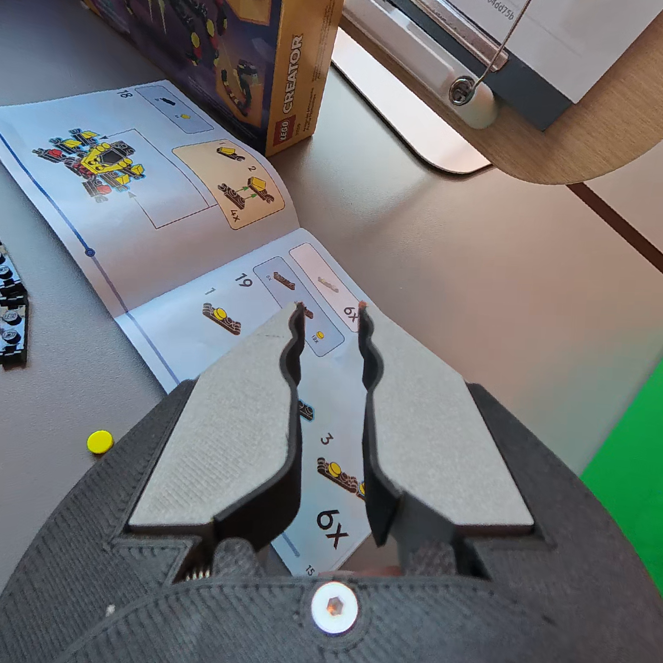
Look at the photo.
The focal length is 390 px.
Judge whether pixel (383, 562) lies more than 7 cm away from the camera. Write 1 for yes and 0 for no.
1
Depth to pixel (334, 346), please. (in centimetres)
18.1
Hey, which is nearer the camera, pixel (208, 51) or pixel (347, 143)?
pixel (208, 51)
